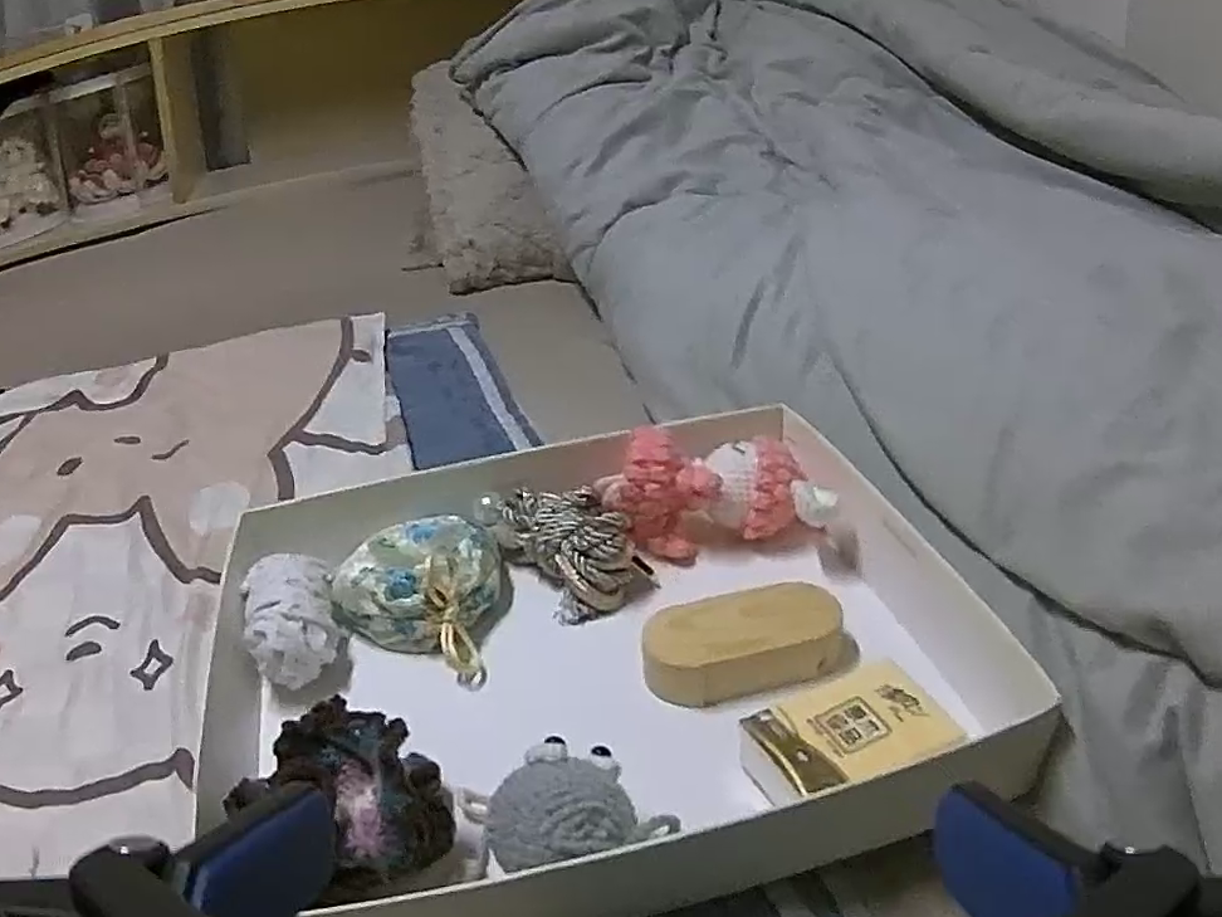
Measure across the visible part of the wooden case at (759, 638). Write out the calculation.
True span: about 9.0 cm
Edges: (643, 667), (843, 619)
Apparent span = sqrt((843 - 643)^2 + (667 - 619)^2) = 206 px
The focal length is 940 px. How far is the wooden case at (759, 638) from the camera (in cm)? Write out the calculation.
Distance = focal length * true span / apparent span = 940 * 9.0 / 206 = 41.1 cm
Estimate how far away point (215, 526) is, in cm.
53.9
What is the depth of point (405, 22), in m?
1.29
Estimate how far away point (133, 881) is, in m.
0.07
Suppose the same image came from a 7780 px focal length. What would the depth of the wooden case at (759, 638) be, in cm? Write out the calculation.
Distance = focal length * true span / apparent span = 7780 * 9.0 / 206 = 339.9 cm
